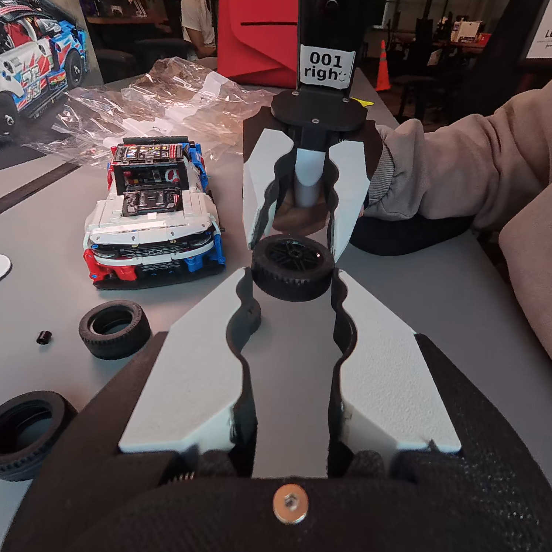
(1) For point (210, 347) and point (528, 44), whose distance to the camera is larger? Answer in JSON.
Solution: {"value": "point (528, 44)"}
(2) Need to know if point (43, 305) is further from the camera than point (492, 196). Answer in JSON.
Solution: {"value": false}
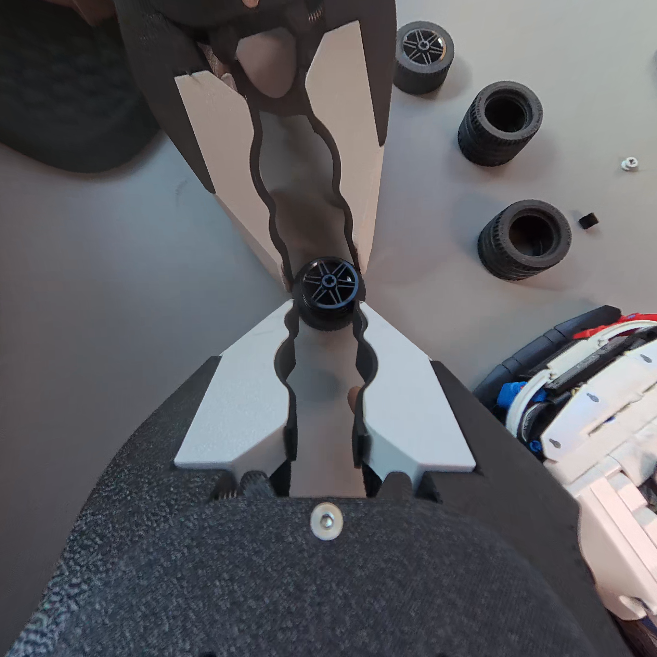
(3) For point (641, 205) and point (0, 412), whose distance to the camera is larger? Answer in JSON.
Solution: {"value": "point (641, 205)"}
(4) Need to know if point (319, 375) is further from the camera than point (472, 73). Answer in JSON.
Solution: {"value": false}
